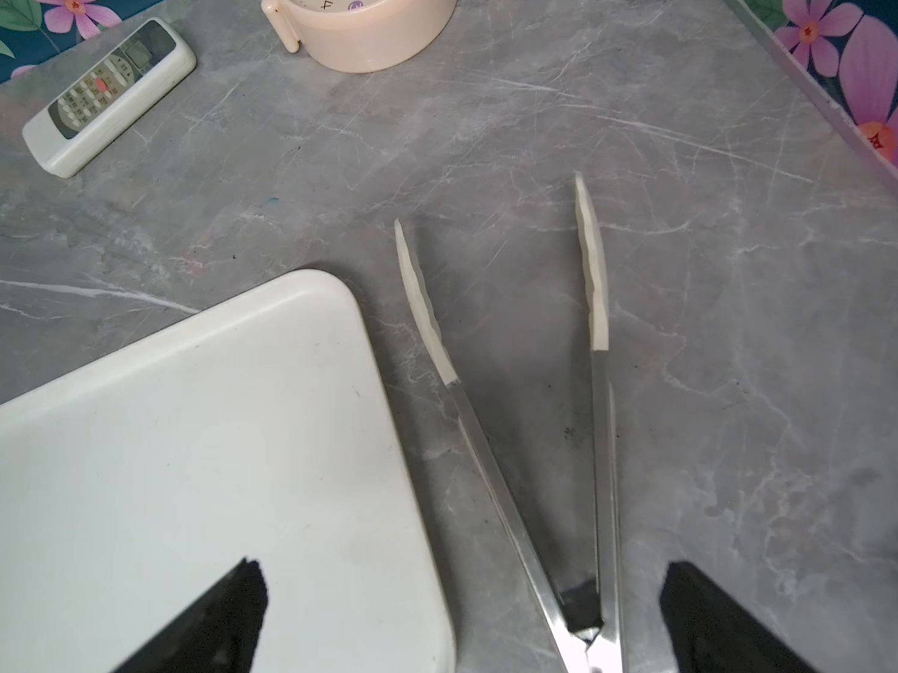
Which way should the gripper move sideways to back away from the remote, right or left, from the camera's view? Return JSON. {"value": "right"}
In standard image coordinates, is the x value of the remote greater than half the image width? Return JSON. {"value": "no"}
If we cropped this photo down to only its left half, would the part of the white tray near (60, 520) still be in it? Return JSON. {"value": "yes"}
